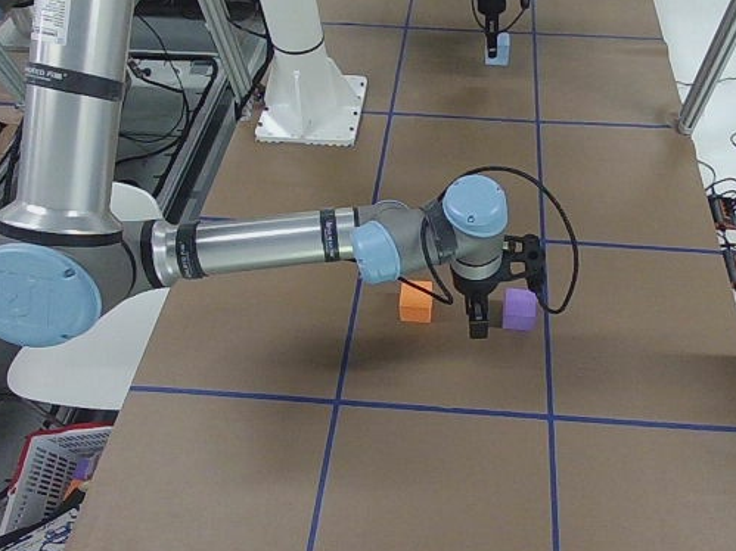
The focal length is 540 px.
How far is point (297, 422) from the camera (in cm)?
100.1
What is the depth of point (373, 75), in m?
1.572
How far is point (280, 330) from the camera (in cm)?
110.5
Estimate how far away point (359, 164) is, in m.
1.371
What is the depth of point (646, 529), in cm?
89.9
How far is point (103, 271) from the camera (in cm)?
59.6
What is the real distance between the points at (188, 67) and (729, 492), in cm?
286.1
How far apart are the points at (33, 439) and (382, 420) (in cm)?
127.7
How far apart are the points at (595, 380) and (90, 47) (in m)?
0.934
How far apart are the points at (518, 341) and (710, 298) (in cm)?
42.5
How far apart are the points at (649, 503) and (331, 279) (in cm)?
73.8
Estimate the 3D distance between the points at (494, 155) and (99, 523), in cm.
110.4
